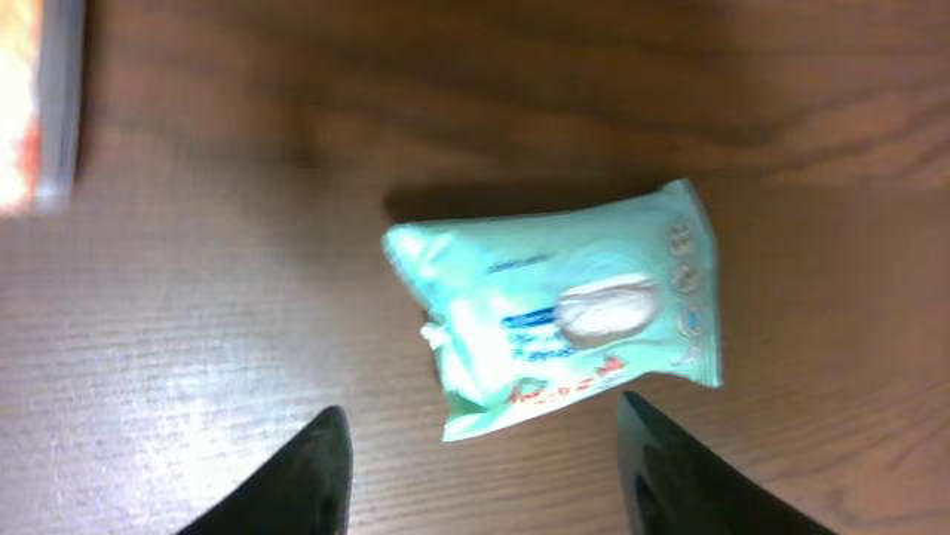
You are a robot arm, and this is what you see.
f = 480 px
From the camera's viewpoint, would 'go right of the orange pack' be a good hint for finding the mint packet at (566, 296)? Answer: yes
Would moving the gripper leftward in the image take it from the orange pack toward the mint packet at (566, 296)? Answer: no
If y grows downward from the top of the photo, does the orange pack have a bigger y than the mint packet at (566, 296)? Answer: no
